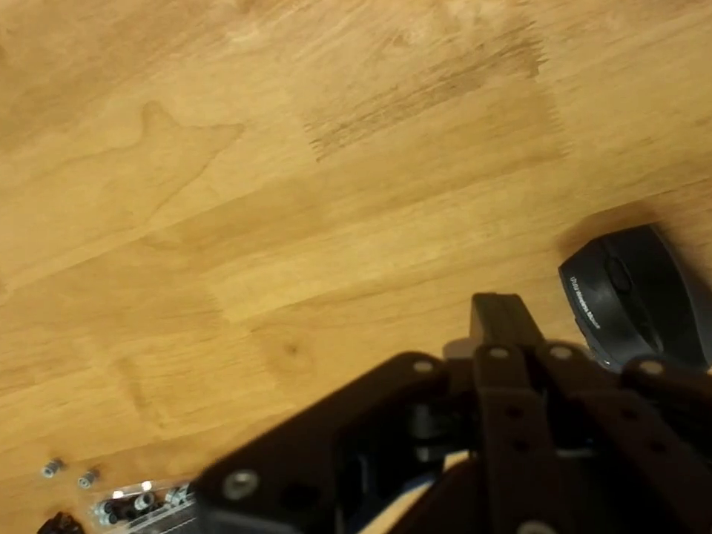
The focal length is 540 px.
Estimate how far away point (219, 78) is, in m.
0.31
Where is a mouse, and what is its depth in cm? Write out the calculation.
Location: (641, 297)
Endpoints: (586, 339), (701, 277)
Size in the image = sqrt((701 - 586)^2 + (339 - 277)^2) = 131 px
True size ≈ 6.7 cm
Distance = focal length * true size / size in the image = 540 * 6.7 / 131 = 27.6 cm
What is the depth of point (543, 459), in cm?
8.5
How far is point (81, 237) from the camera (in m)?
0.38
